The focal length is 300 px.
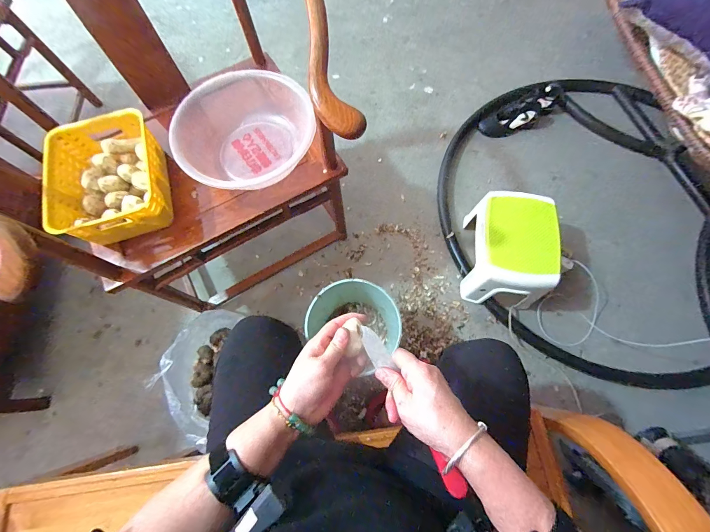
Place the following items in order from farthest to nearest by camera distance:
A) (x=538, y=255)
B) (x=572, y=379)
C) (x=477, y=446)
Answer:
(x=572, y=379), (x=538, y=255), (x=477, y=446)

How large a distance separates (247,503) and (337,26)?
67.31 inches

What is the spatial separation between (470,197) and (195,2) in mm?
1531

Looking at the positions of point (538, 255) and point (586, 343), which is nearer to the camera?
point (538, 255)

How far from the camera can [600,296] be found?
0.984 m

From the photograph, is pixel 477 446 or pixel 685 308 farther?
pixel 685 308

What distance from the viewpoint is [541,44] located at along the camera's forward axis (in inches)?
53.13

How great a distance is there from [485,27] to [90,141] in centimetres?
161.2

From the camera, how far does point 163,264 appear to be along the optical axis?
648 mm

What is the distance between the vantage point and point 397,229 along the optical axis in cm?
106.6

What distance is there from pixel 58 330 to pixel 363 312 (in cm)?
97.4

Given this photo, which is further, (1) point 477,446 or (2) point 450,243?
(2) point 450,243

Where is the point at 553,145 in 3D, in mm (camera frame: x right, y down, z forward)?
(780, -474, 1195)

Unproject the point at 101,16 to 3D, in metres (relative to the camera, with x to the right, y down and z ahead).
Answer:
(-0.505, -0.497, 0.605)

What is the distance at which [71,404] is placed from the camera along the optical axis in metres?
0.932

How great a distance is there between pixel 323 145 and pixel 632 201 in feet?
4.011

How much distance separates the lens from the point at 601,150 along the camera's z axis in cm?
120.3

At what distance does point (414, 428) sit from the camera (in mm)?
307

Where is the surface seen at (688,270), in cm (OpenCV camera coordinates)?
(113.6, 1.6, 103.3)

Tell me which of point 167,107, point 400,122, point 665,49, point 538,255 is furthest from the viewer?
point 400,122

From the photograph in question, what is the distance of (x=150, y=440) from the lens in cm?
90.6

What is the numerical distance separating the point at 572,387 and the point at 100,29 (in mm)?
1435

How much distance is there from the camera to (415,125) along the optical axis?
1.215 m
